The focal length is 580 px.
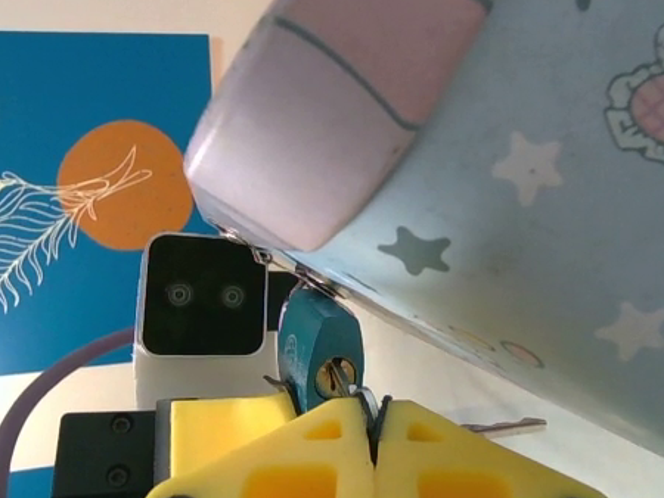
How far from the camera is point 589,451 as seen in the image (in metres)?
0.213

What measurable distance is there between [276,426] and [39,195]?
2.301 ft

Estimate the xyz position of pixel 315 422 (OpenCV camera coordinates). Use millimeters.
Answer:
(-2, 24, 83)

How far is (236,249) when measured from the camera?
0.206 metres

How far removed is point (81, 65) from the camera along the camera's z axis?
2.336ft

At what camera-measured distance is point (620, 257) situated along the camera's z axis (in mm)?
94

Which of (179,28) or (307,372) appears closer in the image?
(307,372)

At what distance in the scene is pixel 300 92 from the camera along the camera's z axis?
0.260 ft

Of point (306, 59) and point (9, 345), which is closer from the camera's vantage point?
point (306, 59)

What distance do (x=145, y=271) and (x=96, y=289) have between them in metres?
0.597

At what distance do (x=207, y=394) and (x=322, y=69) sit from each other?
148mm

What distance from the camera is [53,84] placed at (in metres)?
0.709

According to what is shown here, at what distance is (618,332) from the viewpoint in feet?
0.315

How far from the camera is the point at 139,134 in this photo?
73.4 centimetres

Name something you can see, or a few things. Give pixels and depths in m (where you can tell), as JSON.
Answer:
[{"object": "key", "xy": [505, 426], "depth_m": 0.276}, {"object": "padlock", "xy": [316, 341]}, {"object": "tin", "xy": [608, 167]}]

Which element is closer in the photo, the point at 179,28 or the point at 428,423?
the point at 428,423

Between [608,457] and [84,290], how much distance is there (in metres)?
0.677

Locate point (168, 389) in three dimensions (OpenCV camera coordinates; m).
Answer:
(-0.054, 0.047, 0.198)
